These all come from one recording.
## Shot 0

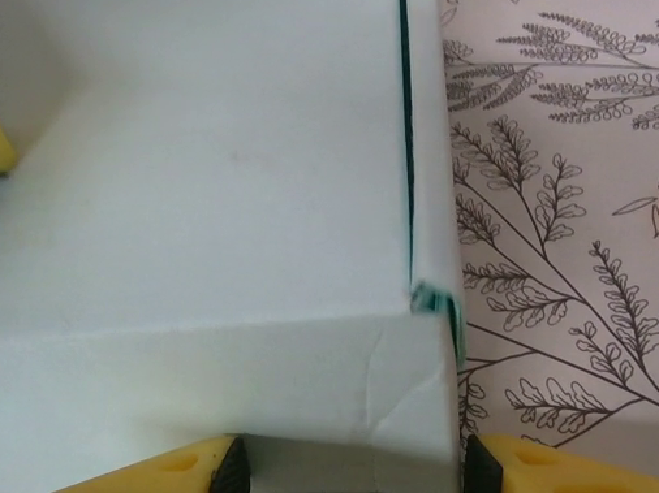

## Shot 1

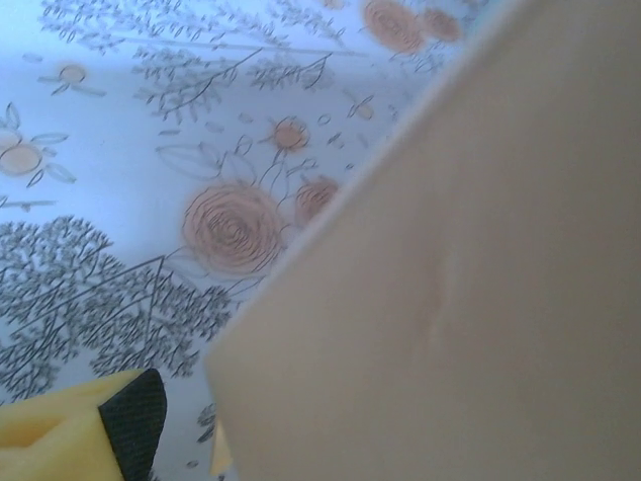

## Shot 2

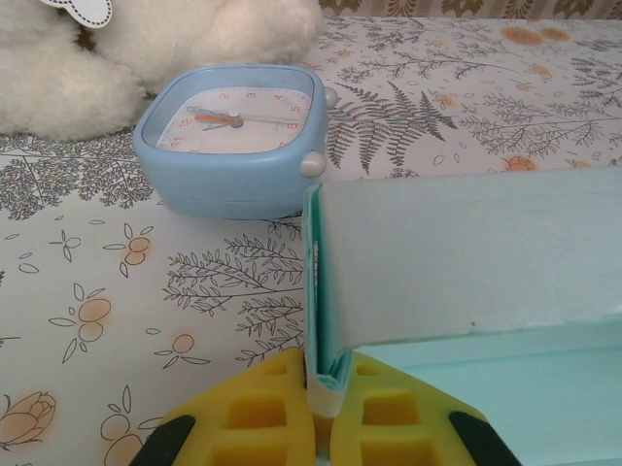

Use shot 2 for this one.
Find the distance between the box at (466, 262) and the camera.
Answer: Around 6.3 cm.
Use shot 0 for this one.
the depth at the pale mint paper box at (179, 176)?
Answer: Around 9.5 cm.
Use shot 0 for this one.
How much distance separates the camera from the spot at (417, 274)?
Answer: Around 7.0 cm.
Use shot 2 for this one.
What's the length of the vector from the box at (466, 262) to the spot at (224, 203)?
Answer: Around 13.6 cm.
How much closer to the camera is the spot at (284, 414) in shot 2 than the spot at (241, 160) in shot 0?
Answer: 2.1 cm.
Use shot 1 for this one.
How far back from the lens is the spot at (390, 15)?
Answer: Around 24.6 cm.
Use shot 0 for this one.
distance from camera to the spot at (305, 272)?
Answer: Around 7.6 cm.
